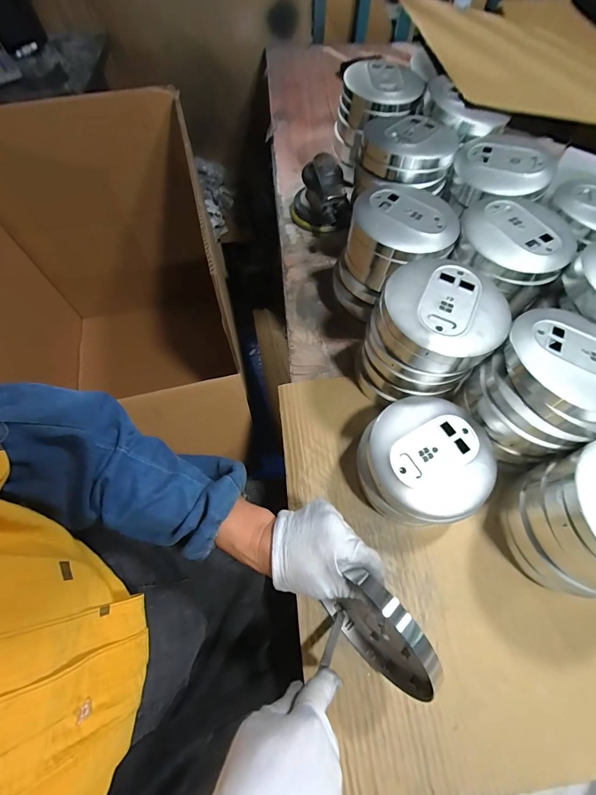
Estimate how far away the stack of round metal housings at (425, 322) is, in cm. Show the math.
Endpoints: (365, 331), (509, 330)
Real size ~ 18.3 cm
Size in the image = sqrt((509 - 365)**2 + (331 - 330)**2) = 144 px
Focal length ~ 340 px
Depth = focal length * real size / size in the image = 340 * 18.3 / 144 = 43.2 cm
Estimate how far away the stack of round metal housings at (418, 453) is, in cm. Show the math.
Endpoints: (356, 462), (497, 463)
Real size ~ 16.7 cm
Size in the image = sqrt((497 - 356)**2 + (463 - 462)**2) = 141 px
Depth = focal length * real size / size in the image = 340 * 16.7 / 141 = 40.3 cm
